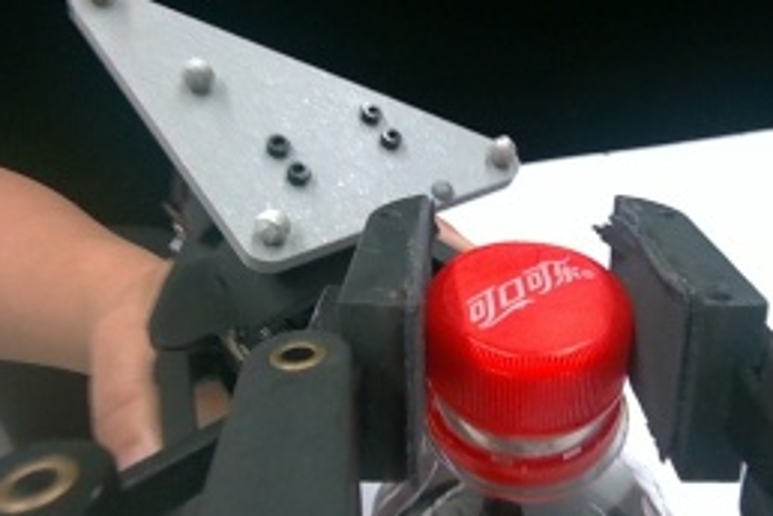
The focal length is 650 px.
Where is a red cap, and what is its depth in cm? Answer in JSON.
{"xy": [528, 325], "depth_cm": 10.1}
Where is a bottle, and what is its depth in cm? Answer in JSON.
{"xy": [522, 499], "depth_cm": 10.4}
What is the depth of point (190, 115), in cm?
11.8
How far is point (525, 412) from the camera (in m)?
0.099
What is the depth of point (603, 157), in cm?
55.2
